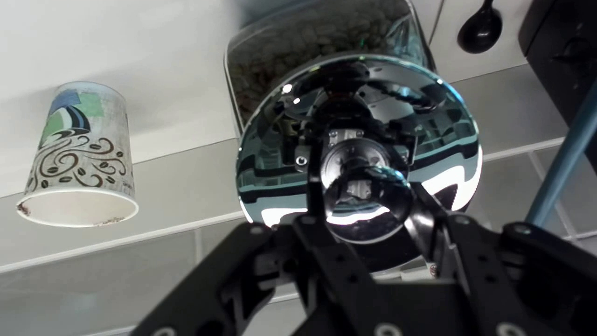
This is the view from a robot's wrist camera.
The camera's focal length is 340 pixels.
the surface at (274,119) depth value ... 180 millimeters.
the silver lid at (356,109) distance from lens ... 177 millimeters.
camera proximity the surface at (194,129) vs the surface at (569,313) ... The surface at (569,313).
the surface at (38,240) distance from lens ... 453 millimeters.
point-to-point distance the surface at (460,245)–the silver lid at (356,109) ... 94 millimeters.
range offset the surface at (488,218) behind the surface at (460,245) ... 280 millimeters.
